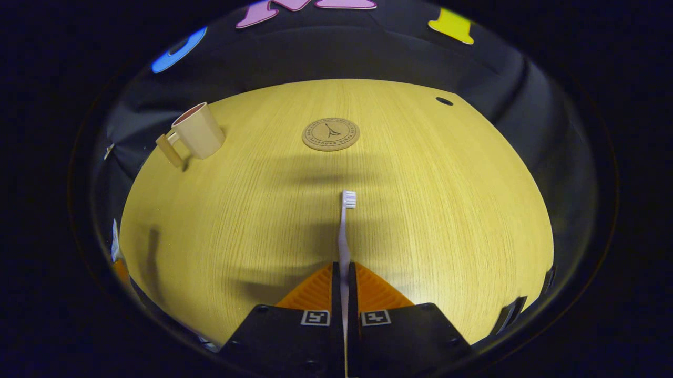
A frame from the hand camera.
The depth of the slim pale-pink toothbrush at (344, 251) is 15.3 centimetres.
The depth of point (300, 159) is 24.1 centimetres.
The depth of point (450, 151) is 24.7 centimetres.
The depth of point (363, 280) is 11.0 centimetres.
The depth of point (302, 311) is 6.6 centimetres.
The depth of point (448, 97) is 38.9 centimetres.
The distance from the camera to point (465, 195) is 20.0 centimetres.
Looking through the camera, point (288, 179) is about 22.3 centimetres away.
